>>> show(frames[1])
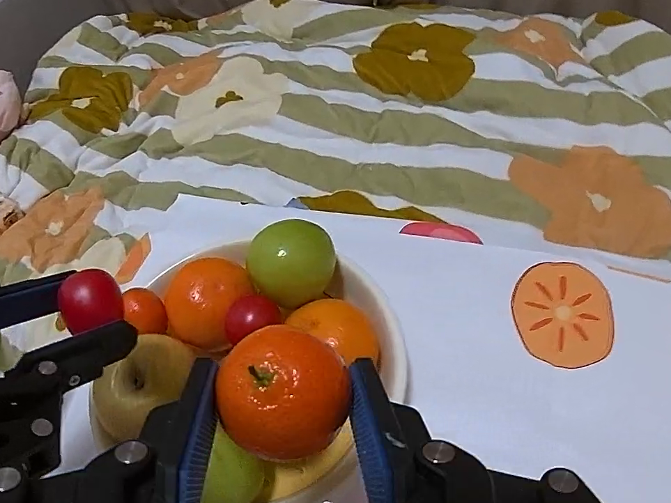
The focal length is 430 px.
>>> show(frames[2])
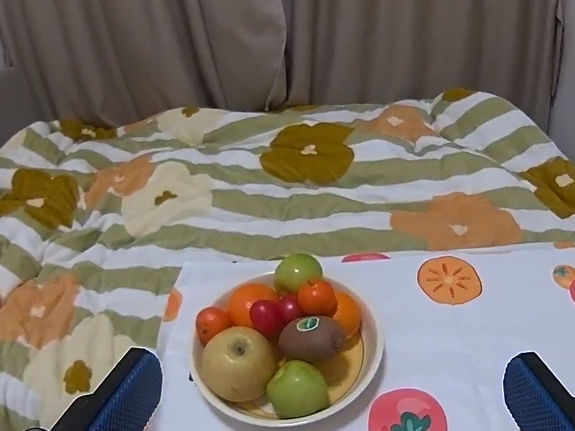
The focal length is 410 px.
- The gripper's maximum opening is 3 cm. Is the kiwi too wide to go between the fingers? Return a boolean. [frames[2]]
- true
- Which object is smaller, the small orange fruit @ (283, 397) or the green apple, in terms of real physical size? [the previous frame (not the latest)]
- the small orange fruit
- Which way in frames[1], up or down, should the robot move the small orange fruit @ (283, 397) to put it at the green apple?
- up
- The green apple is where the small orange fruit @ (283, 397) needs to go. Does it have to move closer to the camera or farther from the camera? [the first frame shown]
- farther
